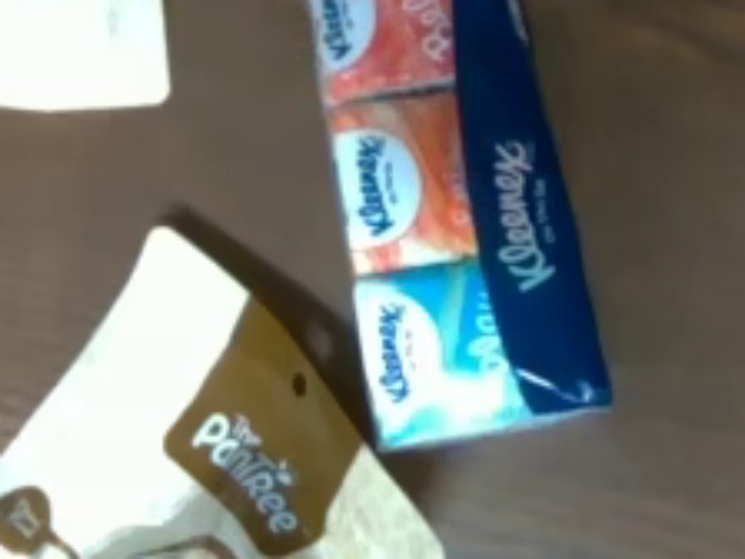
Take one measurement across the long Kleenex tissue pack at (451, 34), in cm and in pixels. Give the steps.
Physical size ≈ 6.5 cm
Opposite edges: (322, 61), (524, 20)
Apparent size = sqrt((524 - 322)^2 + (61 - 20)^2) = 206 px
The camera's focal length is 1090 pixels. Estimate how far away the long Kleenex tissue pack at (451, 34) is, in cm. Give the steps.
Distance from the camera = focal length * physical size / apparent size = 1090 * 6.5 / 206 = 34.4 cm
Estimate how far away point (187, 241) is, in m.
0.39
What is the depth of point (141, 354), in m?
0.38
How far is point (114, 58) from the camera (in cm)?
39.4
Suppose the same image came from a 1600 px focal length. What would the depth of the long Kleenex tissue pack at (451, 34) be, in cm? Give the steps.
Distance from the camera = focal length * physical size / apparent size = 1600 * 6.5 / 206 = 50.5 cm
